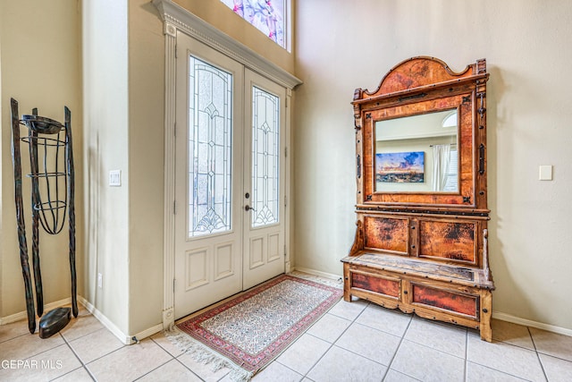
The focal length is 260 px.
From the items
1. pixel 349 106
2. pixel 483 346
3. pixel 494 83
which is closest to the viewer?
pixel 483 346

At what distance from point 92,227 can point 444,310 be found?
304 cm

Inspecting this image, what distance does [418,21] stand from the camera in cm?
254

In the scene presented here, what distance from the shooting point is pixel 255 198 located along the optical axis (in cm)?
291

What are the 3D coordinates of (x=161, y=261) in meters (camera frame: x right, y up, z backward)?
(-0.99, -0.56, -2.04)

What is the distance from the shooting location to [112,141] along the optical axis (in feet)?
6.57

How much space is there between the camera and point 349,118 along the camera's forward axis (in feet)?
9.70

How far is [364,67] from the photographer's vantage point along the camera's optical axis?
2855 mm

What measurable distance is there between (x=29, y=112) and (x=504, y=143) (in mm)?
4073

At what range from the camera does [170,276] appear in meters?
2.09

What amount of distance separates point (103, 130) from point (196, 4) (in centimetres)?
138

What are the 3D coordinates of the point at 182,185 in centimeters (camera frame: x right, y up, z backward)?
(-88, 5, -217)

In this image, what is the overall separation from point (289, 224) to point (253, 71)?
74.2 inches

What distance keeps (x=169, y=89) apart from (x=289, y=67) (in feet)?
6.01

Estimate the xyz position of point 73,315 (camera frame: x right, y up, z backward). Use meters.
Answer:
(-1.80, -1.06, -2.17)

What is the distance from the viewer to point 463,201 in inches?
90.7

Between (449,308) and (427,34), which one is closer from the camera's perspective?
(449,308)

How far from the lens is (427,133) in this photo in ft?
8.15

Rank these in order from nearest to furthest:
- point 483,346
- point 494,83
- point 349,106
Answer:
point 483,346 → point 494,83 → point 349,106

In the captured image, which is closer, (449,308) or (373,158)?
(449,308)

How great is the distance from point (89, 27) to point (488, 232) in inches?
156

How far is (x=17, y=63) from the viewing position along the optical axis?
2.12 meters
